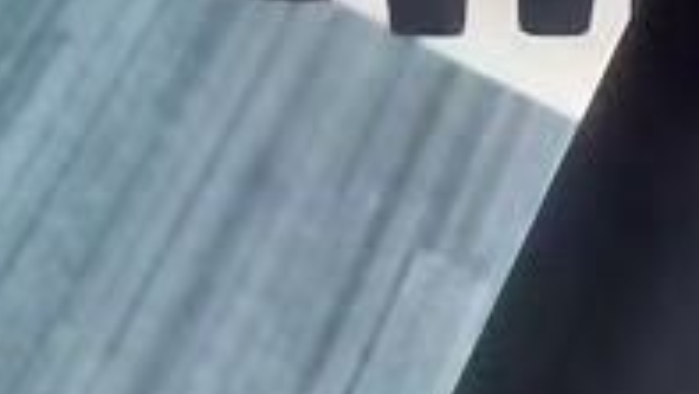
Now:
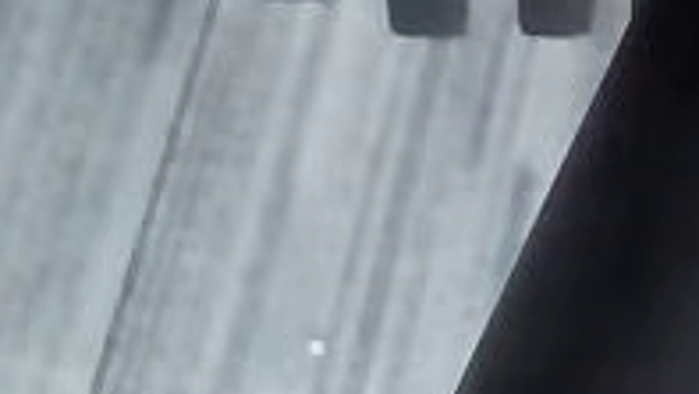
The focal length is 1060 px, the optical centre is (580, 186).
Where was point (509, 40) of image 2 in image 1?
hidden
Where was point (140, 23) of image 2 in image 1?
[300, 359]
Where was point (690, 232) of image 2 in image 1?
on the gripper
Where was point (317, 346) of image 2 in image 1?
out of view
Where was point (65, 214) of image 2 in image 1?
out of view
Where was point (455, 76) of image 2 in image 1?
out of view
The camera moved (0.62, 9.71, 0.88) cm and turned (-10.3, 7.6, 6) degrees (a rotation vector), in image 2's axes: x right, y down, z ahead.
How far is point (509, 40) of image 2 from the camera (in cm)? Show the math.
Match in image 1: hidden, so can't triangulate
Depth ≈ 65.0 cm
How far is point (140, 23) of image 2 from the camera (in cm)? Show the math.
Match in image 1: (300, 359)
Lens distortion: small
Corrected for the turn = (300, 359) rotated by (10.3, -7.6, -6) degrees = (159, 207)
Disparity in y = 207 - 23 = 184 px
Pixels from centre = 207 - 186 = 21 px
Depth = (focal length · move down - pixels from centre · move ahead) / disparity = (1060 · 9.71 - 21 · 0.88) / 184 = (10292.6 - 18.48) / 184 = 10274.12 / 184 = 55.8 cm
